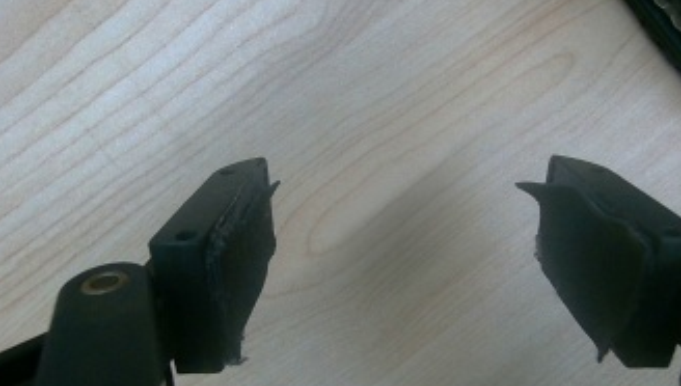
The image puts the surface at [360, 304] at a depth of 0.146 metres.
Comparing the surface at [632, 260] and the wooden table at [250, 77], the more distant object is the wooden table at [250, 77].
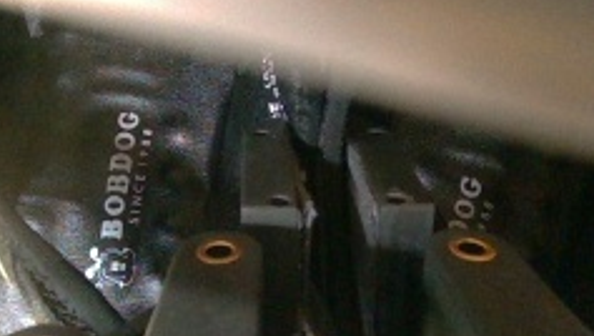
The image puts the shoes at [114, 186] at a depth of 0.143 metres.
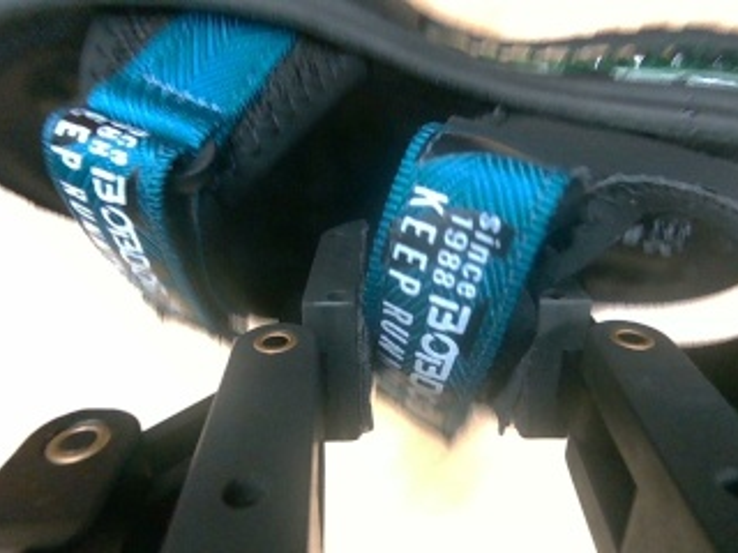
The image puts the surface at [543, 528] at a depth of 0.158 metres.
